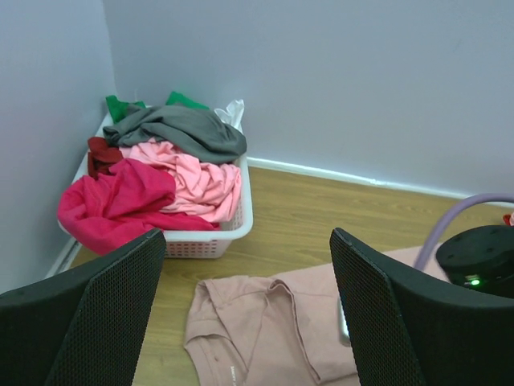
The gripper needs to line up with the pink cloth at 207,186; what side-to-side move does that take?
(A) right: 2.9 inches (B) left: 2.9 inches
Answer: (B)
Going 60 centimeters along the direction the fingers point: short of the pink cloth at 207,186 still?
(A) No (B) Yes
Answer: (A)
